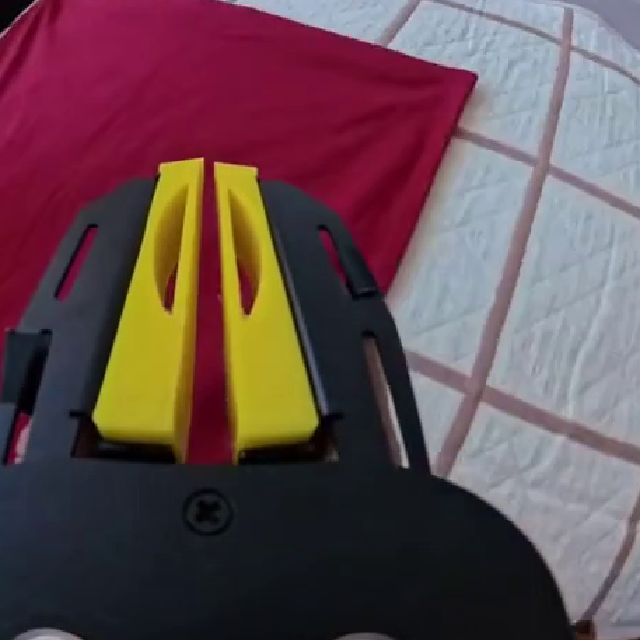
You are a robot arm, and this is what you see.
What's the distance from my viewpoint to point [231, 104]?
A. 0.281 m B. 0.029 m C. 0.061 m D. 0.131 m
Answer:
A.
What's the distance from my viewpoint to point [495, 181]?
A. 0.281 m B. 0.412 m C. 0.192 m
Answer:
A.
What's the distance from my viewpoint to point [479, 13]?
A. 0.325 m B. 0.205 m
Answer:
A.
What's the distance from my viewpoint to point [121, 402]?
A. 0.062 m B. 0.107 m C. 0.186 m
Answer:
A.
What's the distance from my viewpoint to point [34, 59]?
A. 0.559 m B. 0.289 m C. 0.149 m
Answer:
B.
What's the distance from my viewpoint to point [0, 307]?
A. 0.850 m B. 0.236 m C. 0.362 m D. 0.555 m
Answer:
B.
